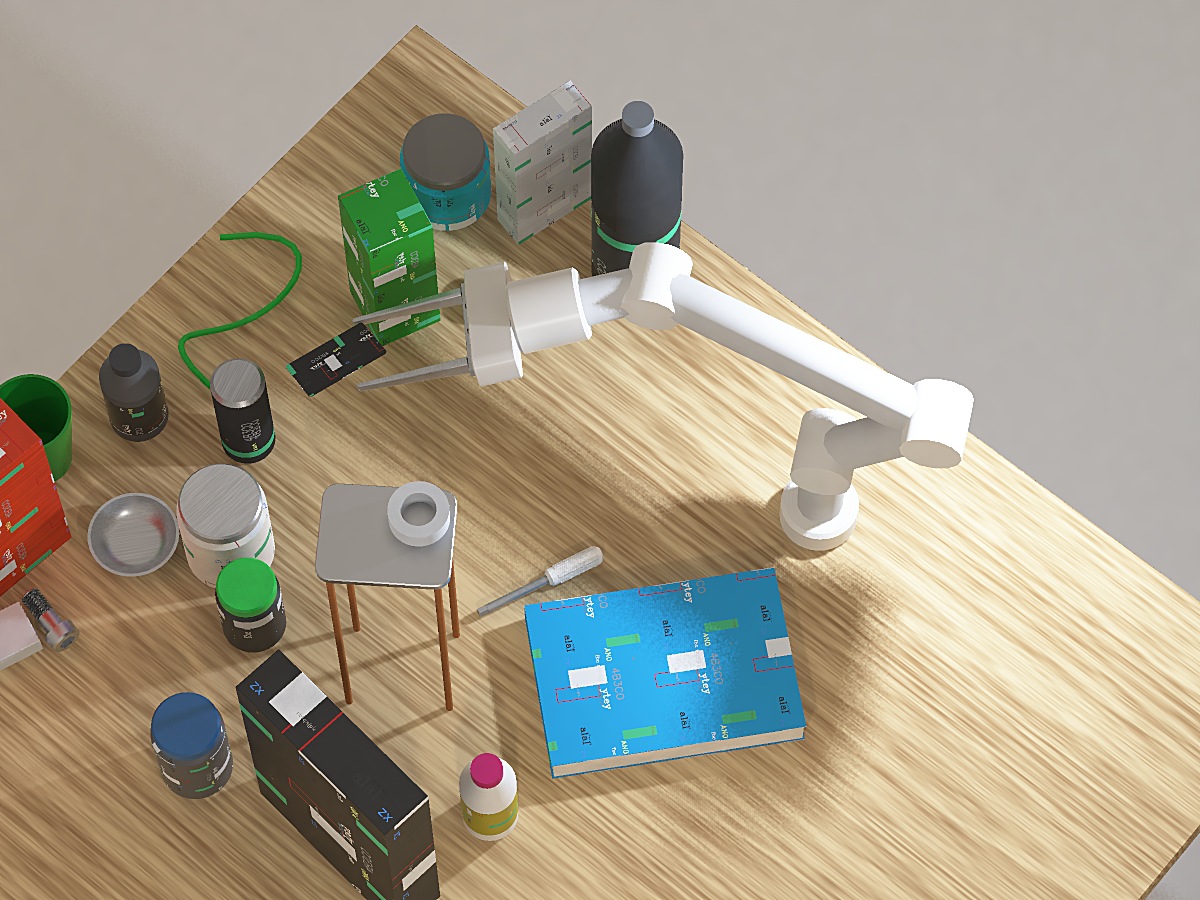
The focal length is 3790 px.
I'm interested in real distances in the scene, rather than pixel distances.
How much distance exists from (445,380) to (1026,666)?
640 mm

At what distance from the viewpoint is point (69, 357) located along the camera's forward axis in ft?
15.397

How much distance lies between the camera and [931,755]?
359.0 cm

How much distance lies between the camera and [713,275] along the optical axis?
149.98 inches

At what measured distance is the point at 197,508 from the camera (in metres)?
3.567

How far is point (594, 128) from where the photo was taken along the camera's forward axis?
4832 millimetres

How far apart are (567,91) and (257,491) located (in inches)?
19.62

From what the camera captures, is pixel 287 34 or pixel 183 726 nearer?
pixel 183 726

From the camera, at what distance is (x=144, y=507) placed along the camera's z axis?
12.098ft

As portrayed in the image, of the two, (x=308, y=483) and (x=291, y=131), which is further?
(x=291, y=131)

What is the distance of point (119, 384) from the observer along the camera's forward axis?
3641 millimetres

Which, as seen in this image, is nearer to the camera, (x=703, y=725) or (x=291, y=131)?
(x=703, y=725)

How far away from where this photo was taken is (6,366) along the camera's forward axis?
4688 mm

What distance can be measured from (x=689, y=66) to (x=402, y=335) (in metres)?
1.201

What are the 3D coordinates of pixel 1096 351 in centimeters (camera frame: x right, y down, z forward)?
(61.6, -12.2, 469.6)

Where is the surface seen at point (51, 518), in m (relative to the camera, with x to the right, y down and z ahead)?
(-0.525, 0.066, 3.621)

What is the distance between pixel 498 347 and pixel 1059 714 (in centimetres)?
64.1
